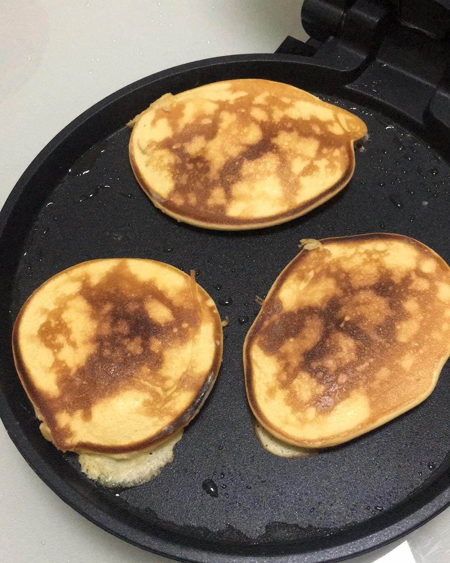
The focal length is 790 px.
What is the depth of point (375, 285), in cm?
39.0
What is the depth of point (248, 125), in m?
0.417
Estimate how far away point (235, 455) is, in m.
0.379
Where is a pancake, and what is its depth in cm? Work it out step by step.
Pixel: (243, 153)
Edge pixels: (130, 158), (353, 148)
Size in pixels = √((353 − 130)² + (158 − 148)²) = 223 px
True size ≈ 11.7 cm
Distance from the camera = focal length × true size / size in pixels = 790 × 11.7 / 223 = 41.4 cm
